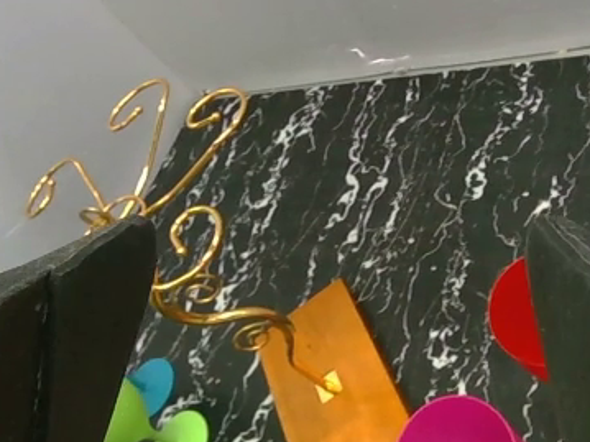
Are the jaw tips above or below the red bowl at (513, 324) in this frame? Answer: The jaw tips appear above the red bowl at (513, 324) in the frame.
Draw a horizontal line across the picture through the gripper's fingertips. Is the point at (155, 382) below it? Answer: Yes.
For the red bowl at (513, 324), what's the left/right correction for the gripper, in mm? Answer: It's 108 mm to the right.
